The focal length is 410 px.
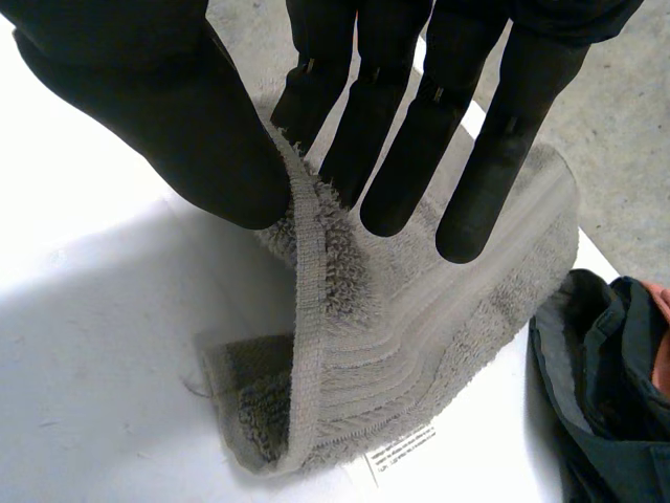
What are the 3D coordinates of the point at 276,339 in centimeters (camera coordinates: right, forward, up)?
(-2.1, 15.9, -3.5)

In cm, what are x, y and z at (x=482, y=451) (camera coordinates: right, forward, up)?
(7.3, 20.0, -9.9)

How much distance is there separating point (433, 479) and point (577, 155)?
1.697ft

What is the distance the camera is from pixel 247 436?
131 mm

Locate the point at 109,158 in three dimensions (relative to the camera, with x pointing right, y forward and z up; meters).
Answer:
(-0.086, 0.158, 0.034)

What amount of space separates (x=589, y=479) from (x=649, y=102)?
0.473 m

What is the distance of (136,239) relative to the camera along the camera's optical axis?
148 millimetres

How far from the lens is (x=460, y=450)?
0.192 metres

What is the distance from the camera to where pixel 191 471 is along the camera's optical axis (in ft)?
0.394

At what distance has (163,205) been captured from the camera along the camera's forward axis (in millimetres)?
163

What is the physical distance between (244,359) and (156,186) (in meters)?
0.078

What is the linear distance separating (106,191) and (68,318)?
51 mm

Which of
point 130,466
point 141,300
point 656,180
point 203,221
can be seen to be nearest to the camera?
point 130,466

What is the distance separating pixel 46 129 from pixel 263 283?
9.8 cm

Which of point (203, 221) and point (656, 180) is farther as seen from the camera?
point (656, 180)

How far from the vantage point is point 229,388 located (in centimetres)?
13.8

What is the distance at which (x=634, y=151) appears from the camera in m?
0.508

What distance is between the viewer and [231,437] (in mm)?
130

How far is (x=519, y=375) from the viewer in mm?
252

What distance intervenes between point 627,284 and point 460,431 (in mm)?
196

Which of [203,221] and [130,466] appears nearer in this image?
[130,466]

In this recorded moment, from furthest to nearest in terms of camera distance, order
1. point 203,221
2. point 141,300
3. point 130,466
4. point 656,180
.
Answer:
point 656,180 → point 203,221 → point 141,300 → point 130,466

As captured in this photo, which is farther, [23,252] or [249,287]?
[249,287]
